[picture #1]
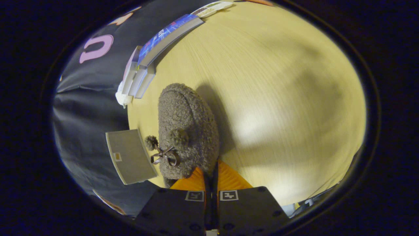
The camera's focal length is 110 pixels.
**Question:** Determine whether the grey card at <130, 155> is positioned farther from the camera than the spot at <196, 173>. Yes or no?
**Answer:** Yes.

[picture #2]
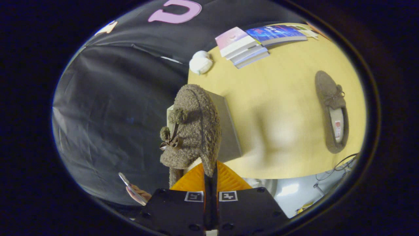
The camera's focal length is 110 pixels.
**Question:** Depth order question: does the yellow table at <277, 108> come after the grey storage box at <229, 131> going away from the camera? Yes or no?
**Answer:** No.

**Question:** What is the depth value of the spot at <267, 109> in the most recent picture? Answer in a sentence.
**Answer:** The z-distance from the camera to the spot at <267, 109> in the most recent picture is 30.2 centimeters.

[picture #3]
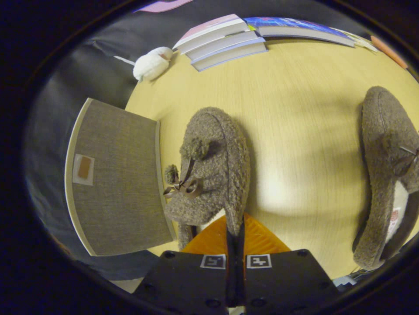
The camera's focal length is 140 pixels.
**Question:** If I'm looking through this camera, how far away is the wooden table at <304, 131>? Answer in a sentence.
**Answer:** From the viewpoint of this photo, the wooden table at <304, 131> is 14.2 centimeters away.

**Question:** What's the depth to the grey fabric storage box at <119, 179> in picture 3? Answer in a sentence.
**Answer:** The grey fabric storage box at <119, 179> in picture 3 lies at roughly 19.1 centimeters from the camera.

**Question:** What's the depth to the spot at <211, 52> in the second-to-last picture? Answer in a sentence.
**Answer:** The spot at <211, 52> in the second-to-last picture has a depth from the camera of 57.5 centimeters.

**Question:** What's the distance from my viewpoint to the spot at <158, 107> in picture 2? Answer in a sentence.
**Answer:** Relative to the camera, the spot at <158, 107> in picture 2 sits at a depth of 64.0 centimeters.

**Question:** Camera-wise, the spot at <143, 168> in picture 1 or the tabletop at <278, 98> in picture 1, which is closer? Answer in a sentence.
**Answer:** In the comparison between the spot at <143, 168> in picture 1 and the tabletop at <278, 98> in picture 1, the closer to the camera is the tabletop at <278, 98> in picture 1.

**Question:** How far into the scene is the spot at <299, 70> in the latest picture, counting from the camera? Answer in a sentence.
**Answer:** The spot at <299, 70> in the latest picture sits 15.7 centimeters from the camera.

